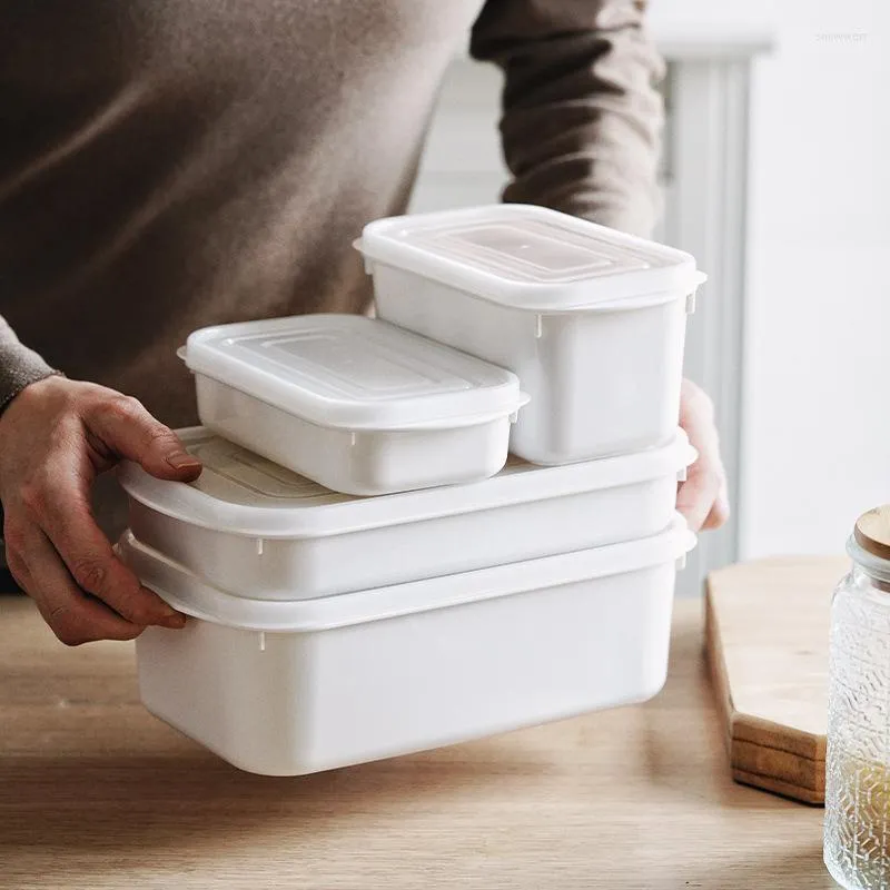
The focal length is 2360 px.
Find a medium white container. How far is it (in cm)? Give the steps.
Location: (391, 530)
Endpoints: (132, 530), (675, 498)
Apparent size = √((675 - 132)² + (530 - 498)²) = 544 px
Actual size ≈ 22.8 cm
Distance = focal length · actual size / apparent size = 2360 · 22.8 / 544 = 98.9 cm
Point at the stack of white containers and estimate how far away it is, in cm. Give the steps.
Location: (422, 500)
Endpoints: (177, 727), (684, 255)
Apparent size = √((684 - 177)² + (727 - 255)²) = 693 px
Actual size ≈ 29.4 cm
Distance = focal length · actual size / apparent size = 2360 · 29.4 / 693 = 100.1 cm
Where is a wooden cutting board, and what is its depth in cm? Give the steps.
Location: (772, 669)
Endpoints: (768, 560), (779, 793)
Apparent size = √((779 - 768)² + (793 - 560)²) = 233 px
Actual size ≈ 10.9 cm
Distance = focal length · actual size / apparent size = 2360 · 10.9 / 233 = 110.4 cm
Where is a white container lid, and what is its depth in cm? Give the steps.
Location: (327, 512)
Endpoints: (136, 498), (692, 458)
Apparent size = √((692 - 136)² + (498 - 458)²) = 557 px
Actual size ≈ 23.3 cm
Distance = focal length · actual size / apparent size = 2360 · 23.3 / 557 = 98.7 cm
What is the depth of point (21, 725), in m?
1.09
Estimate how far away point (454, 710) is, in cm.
101.5
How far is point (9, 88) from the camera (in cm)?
126.5
